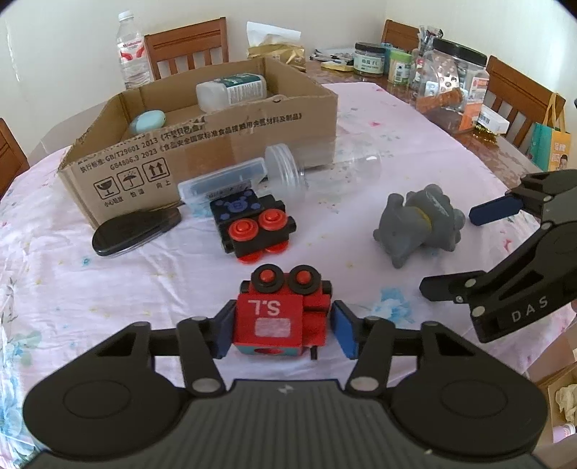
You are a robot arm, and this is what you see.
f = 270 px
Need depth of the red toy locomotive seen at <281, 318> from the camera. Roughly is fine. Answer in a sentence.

The z-distance from the camera to the red toy locomotive seen at <281, 318> is 13 cm.

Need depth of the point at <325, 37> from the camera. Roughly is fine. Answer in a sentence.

The z-distance from the camera to the point at <325, 37> is 114 cm.

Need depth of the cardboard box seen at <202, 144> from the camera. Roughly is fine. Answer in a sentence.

The z-distance from the camera to the cardboard box seen at <202, 144> is 20 cm.

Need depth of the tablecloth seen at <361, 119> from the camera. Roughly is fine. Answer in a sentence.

The z-distance from the camera to the tablecloth seen at <361, 119> is 34 cm.

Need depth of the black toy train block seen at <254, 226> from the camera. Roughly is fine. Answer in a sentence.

The z-distance from the camera to the black toy train block seen at <254, 226> is 18 cm.

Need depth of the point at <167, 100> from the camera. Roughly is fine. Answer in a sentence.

The z-distance from the camera to the point at <167, 100> is 35 cm.

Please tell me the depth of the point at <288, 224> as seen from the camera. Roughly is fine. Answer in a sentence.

Looking through the camera, the point at <288, 224> is about 19 cm away.

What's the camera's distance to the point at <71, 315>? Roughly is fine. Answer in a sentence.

The z-distance from the camera to the point at <71, 315> is 16 cm.

